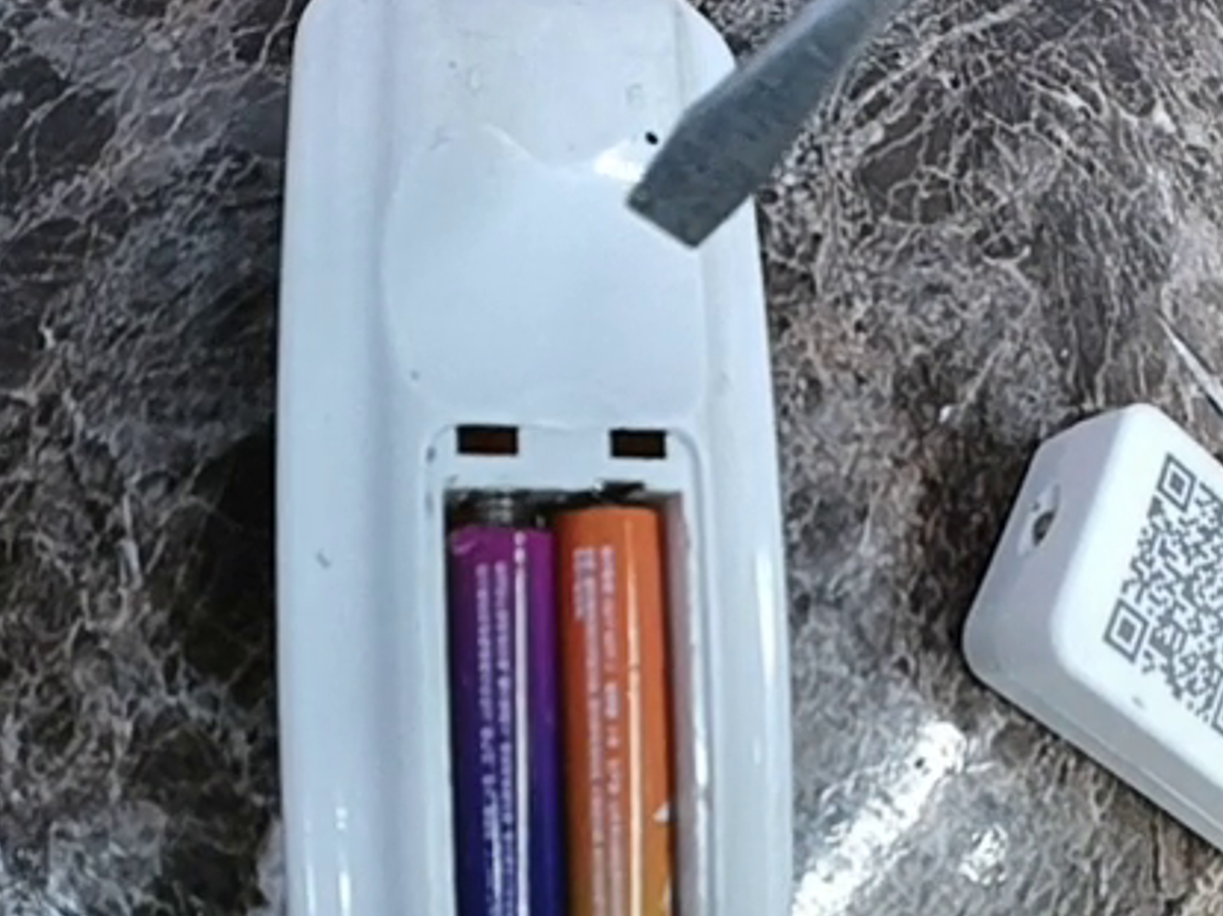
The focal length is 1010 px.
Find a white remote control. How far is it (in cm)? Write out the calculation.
Position in the image: (499, 375)
Edges: (278, 609), (785, 604)
Apparent size = √((785 − 278)² + (609 − 604)²) = 507 px
Real size ≈ 4.6 cm
Distance = focal length × real size / apparent size = 1010 × 4.6 / 507 = 9.2 cm
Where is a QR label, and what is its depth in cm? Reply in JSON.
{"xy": [1209, 605], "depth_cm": 9.8}
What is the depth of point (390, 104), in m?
0.091
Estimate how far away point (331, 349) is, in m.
0.087
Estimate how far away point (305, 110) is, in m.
0.093
